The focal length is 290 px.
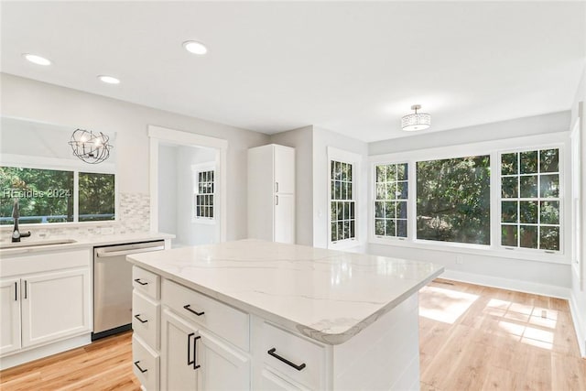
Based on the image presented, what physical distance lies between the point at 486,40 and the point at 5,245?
156 inches

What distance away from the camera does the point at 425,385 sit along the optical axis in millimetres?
2020

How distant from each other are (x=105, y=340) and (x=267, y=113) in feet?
9.87

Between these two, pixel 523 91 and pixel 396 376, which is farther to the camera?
pixel 523 91

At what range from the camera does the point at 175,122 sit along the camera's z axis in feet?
12.3

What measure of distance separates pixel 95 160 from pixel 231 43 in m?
2.16

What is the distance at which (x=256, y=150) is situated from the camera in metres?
4.46

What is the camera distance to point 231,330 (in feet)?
3.65

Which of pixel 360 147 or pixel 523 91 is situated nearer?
pixel 523 91

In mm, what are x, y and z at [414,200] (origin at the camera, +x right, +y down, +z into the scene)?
(2185, 99, 5156)

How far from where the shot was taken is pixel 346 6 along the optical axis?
5.62 feet

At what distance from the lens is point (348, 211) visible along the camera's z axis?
5250 mm

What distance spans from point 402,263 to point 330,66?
1745 millimetres

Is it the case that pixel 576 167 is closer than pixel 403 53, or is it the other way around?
pixel 403 53

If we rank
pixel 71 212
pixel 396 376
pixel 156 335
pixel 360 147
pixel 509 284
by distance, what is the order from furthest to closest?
pixel 360 147
pixel 509 284
pixel 71 212
pixel 156 335
pixel 396 376

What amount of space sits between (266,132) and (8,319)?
372cm

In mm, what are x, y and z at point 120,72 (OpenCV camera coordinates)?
(-1553, -1104, 2576)

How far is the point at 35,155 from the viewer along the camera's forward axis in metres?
2.85

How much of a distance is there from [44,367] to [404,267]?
2780 mm

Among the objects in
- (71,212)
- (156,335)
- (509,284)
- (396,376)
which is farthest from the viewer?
(509,284)

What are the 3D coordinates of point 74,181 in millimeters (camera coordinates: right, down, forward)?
(-2360, -148, 3094)

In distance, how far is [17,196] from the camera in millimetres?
2727

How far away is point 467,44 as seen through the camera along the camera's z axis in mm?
2117
